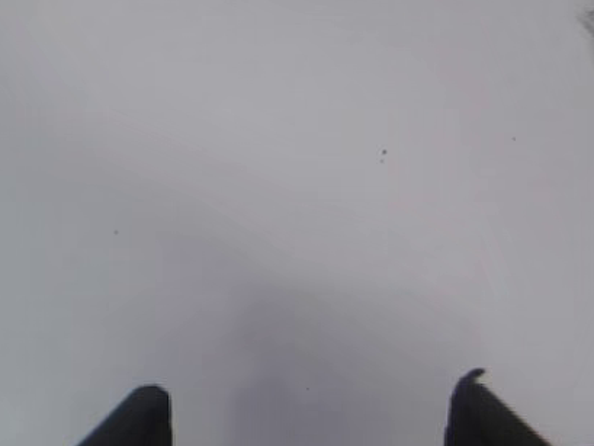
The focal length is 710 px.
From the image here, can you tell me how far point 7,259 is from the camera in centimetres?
25.5

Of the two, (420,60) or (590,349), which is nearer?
(420,60)

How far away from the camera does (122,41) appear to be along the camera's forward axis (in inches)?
9.92

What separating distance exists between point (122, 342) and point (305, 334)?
0.068 meters

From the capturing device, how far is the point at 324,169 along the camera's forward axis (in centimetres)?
26.6

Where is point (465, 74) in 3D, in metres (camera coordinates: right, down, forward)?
(0.063, -0.055, 0.269)

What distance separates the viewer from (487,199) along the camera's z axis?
0.275 m

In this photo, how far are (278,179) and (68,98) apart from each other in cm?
7.8

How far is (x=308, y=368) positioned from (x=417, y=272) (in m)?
0.056

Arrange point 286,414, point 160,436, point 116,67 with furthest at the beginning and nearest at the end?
point 286,414
point 116,67
point 160,436

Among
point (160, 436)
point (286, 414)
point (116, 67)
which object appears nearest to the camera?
point (160, 436)

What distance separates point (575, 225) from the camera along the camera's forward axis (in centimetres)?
28.0

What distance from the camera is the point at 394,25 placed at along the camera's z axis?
26.3 centimetres

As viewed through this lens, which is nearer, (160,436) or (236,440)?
(160,436)

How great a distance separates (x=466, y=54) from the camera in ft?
0.879

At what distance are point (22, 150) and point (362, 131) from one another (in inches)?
4.77

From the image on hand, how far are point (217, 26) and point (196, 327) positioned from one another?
10.9cm

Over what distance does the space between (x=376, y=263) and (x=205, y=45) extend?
102 mm

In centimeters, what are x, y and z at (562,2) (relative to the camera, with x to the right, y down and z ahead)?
(9.8, -8.2, 27.0)

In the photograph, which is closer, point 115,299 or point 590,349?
point 115,299

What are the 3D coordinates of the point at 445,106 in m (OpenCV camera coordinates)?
(0.055, -0.043, 0.269)

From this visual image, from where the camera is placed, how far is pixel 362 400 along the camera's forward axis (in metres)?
0.277

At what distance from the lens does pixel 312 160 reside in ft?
0.868
